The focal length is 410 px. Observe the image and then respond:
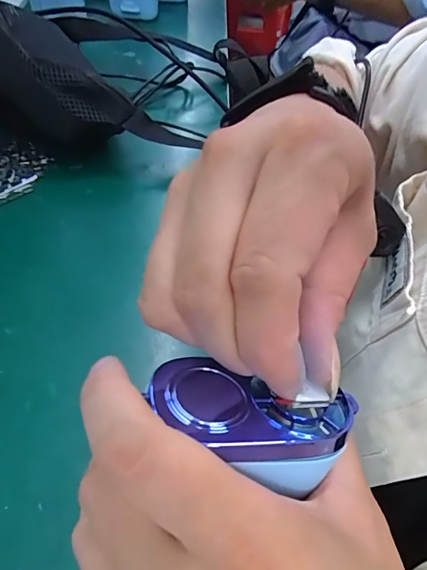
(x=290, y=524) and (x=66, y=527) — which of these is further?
(x=66, y=527)

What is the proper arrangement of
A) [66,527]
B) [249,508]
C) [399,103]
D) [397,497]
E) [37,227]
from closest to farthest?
[249,508]
[397,497]
[66,527]
[399,103]
[37,227]

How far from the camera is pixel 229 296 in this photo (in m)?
0.115

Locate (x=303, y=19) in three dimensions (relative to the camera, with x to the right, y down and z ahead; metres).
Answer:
(0.161, -0.472, 0.776)

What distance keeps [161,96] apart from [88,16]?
12.7 cm

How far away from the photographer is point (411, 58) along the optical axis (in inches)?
10.57

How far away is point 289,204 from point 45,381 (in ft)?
0.680

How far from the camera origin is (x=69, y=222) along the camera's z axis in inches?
13.66

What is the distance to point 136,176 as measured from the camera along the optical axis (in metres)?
0.392

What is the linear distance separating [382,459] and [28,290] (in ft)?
0.832

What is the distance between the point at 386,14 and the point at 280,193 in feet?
2.242

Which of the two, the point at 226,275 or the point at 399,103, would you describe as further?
the point at 399,103

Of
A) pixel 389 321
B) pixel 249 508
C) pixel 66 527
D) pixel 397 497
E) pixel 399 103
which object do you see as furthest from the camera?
pixel 399 103

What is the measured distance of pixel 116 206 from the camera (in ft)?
1.188

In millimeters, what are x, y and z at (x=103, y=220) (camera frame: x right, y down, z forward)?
(-93, -53, 351)

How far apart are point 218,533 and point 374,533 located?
0.058m

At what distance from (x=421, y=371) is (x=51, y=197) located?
32.4cm

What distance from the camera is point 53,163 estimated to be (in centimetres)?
39.3

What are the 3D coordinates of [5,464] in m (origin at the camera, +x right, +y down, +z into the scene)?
(-0.114, 0.099, 0.219)

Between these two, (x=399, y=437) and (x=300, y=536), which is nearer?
(x=300, y=536)

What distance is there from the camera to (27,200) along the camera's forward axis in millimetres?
361

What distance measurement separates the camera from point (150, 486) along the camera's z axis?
0.321 ft

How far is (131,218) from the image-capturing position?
0.354m
